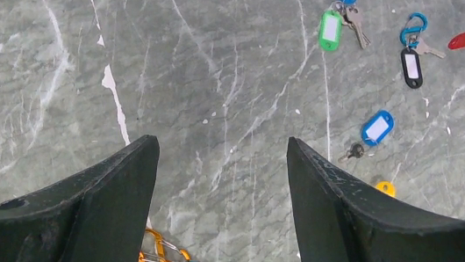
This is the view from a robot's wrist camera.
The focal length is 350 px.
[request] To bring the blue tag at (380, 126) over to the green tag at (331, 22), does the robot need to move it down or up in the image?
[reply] Up
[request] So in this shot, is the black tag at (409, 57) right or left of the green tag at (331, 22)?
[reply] Right
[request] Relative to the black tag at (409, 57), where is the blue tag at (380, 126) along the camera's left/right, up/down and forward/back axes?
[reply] Left 5.0 cm; down 7.7 cm; back 3.8 cm
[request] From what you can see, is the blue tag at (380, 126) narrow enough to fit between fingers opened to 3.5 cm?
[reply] Yes
